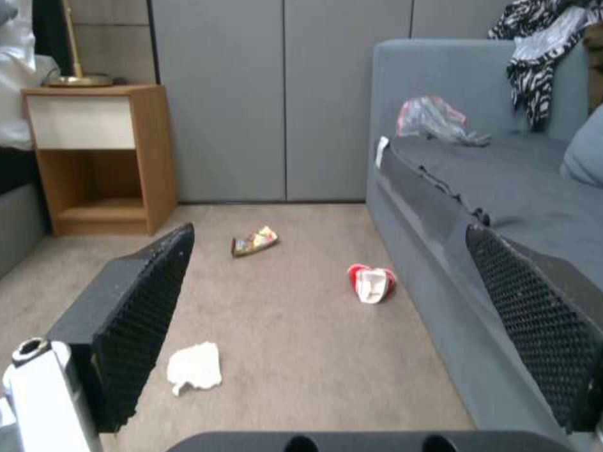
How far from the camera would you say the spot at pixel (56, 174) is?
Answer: Approx. 116.5 cm
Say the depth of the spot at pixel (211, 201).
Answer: Approx. 149.9 cm
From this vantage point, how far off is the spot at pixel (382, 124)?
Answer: Approx. 126.7 cm
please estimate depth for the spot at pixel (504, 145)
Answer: Approx. 102.0 cm
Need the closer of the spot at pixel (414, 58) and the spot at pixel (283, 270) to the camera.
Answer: The spot at pixel (283, 270)
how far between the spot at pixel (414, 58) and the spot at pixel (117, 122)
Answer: Approx. 111.8 cm
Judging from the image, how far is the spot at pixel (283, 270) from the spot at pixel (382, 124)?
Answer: Approx. 62.2 cm
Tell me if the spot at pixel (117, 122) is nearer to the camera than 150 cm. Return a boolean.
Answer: True
